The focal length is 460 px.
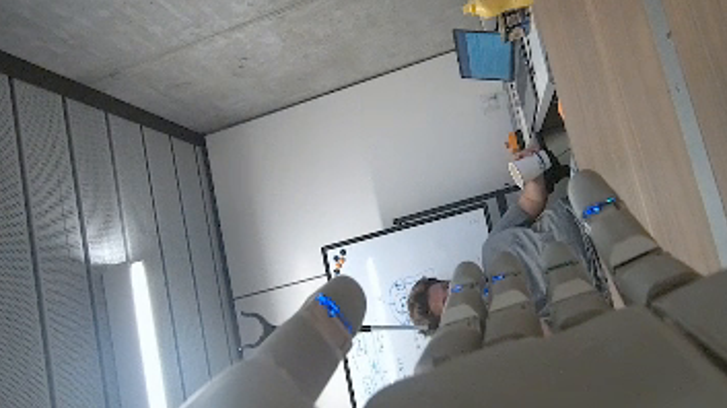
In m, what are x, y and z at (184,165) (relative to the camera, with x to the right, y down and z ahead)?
(-0.917, -0.176, 2.450)

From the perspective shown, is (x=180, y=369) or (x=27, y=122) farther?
(x=180, y=369)

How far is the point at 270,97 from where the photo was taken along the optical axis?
244.1 centimetres

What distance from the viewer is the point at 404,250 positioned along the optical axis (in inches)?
79.70

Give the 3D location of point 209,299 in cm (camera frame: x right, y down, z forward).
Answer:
(-76.2, 44.5, 232.6)

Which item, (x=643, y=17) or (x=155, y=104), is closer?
(x=643, y=17)

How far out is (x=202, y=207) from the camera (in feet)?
8.19

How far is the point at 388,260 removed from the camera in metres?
2.04

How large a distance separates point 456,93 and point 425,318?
1.22m

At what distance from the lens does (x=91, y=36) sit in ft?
5.54

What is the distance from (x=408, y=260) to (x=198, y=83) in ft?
3.96

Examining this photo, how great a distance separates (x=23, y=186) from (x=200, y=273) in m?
0.87

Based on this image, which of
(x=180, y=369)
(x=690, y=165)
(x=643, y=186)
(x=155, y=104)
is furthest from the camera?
(x=155, y=104)

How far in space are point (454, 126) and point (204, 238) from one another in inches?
55.14

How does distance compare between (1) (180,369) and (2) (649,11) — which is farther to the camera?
(1) (180,369)

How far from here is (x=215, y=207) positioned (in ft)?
8.58

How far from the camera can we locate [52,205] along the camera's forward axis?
1.69 m

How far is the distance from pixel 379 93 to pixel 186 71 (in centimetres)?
95.4

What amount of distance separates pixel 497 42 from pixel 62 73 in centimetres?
164.0

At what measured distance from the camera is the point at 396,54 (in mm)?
2305

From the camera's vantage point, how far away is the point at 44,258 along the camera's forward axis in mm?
1607

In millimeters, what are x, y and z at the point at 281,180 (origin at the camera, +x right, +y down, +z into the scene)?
(-441, -114, 2550)

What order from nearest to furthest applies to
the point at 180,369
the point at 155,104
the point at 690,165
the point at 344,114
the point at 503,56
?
the point at 690,165 → the point at 503,56 → the point at 180,369 → the point at 155,104 → the point at 344,114
